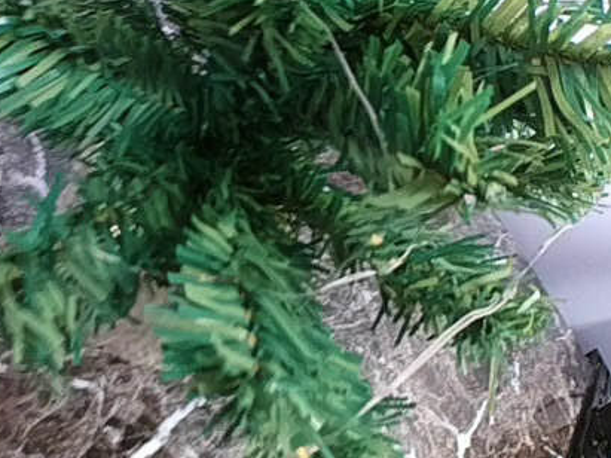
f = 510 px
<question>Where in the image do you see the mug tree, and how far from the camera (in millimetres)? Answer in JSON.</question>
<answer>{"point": null, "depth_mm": null}</answer>
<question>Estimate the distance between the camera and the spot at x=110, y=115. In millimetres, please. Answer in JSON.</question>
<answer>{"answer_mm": 128}</answer>
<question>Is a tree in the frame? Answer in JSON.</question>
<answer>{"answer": true}</answer>
